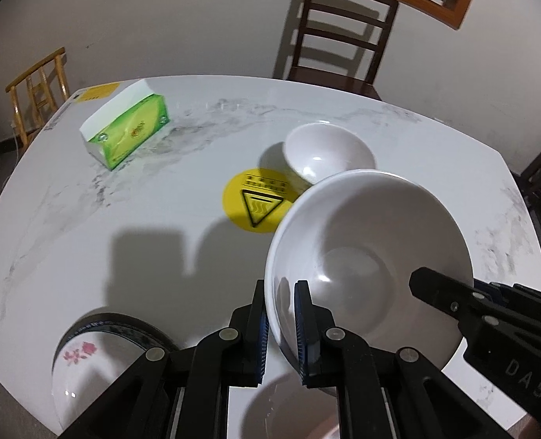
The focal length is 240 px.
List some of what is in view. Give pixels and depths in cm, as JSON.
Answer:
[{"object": "large white bowl", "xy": [367, 257], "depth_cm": 15.1}, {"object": "marble table", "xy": [88, 203], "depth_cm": 27.8}, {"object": "yellow sticker", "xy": [257, 204], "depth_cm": 29.6}, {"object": "smaller white bowl", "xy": [330, 153], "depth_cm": 31.9}, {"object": "flowered plate", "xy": [101, 363], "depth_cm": 16.7}, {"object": "green tissue box", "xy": [126, 134], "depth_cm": 29.4}]

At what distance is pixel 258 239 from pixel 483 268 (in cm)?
36.2

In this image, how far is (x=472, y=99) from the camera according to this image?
845 millimetres

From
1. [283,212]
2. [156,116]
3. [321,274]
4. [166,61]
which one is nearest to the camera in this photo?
[321,274]

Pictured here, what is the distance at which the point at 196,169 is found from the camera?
318mm

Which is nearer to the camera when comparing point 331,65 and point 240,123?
point 240,123

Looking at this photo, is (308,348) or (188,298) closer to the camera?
(308,348)

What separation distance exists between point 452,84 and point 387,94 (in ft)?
1.261

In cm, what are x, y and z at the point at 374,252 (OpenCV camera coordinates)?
(7.0, 2.2, 15.0)

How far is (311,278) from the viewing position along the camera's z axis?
151mm

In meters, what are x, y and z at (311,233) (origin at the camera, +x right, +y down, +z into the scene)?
(0.023, 0.008, 0.136)

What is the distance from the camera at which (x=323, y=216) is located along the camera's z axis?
131mm

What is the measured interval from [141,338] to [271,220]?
0.193m

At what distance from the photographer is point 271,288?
94 mm

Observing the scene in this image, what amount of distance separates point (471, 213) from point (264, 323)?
440mm

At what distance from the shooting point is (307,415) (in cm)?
17.7

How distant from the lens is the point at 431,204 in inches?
4.48

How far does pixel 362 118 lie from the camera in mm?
418
